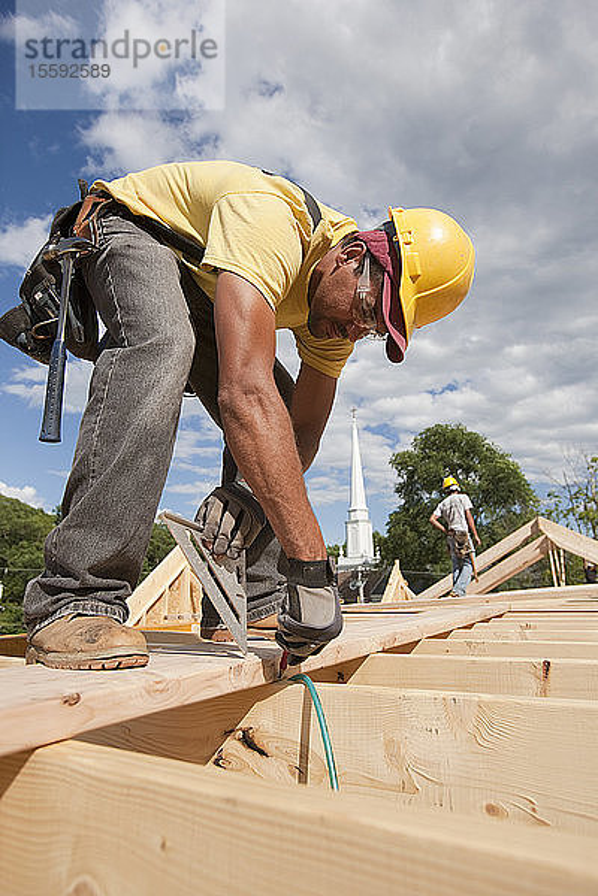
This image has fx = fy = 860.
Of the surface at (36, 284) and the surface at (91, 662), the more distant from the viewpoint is the surface at (36, 284).
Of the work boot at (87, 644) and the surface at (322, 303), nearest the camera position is the work boot at (87, 644).
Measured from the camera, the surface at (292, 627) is 150 cm away.
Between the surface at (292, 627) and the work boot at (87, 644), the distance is 35 cm.
